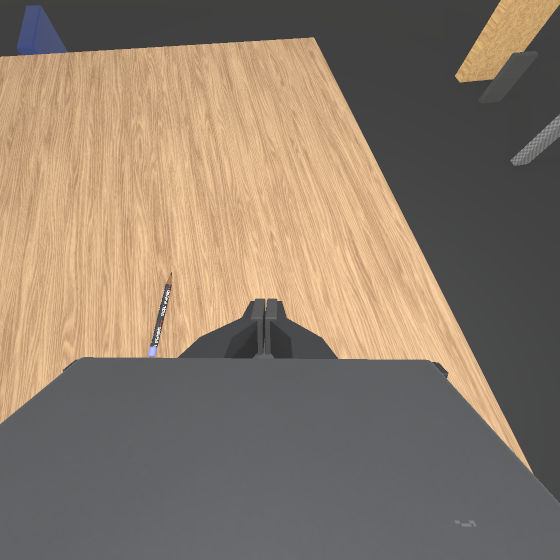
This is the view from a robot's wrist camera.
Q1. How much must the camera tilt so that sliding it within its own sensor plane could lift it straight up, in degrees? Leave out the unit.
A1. 67

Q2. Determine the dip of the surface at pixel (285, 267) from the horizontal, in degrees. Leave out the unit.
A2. 0

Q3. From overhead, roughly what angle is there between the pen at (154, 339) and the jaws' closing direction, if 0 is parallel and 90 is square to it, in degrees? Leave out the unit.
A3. 87

